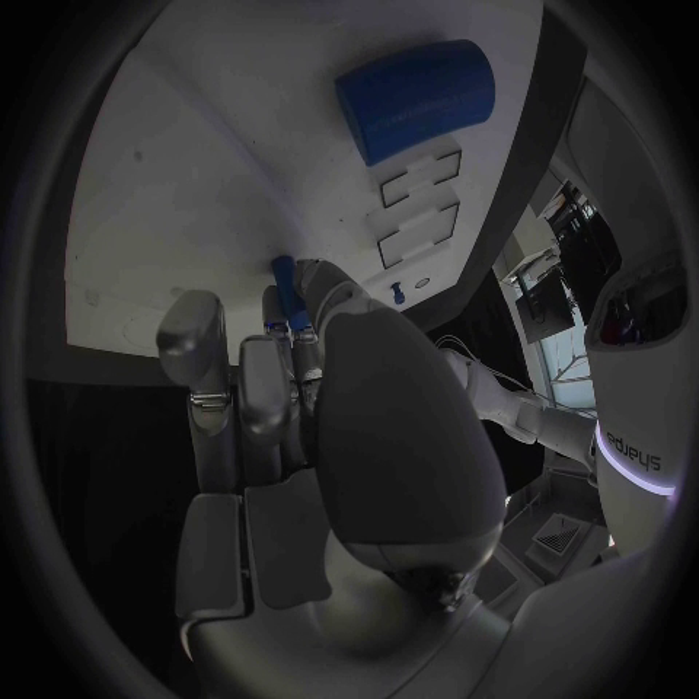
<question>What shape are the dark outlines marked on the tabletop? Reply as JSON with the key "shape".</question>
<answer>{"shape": "rectangular"}</answer>
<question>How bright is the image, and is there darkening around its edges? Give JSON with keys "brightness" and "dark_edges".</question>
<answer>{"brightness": "dim", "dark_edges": true}</answer>
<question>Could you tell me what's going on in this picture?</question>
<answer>A grey robotic hand holds a small blue object over a pale tabletop that also has a larger blue block on it, with part of a white robot visible at the right.</answer>
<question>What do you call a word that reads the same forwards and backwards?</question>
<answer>It is called a palindrome.</answer>
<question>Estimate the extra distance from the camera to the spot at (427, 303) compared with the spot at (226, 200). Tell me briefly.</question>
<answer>Around 30.1 cm deeper.</answer>
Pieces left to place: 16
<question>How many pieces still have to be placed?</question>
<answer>There are 16 pieces left to place.</answer>
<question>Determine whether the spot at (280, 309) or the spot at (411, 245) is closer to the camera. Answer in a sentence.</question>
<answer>It looks like the spot at (280, 309) is nearer.</answer>
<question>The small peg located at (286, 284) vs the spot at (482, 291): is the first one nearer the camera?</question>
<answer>Yes.</answer>
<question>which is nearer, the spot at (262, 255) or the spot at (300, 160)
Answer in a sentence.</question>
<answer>That would be the spot at (300, 160).</answer>
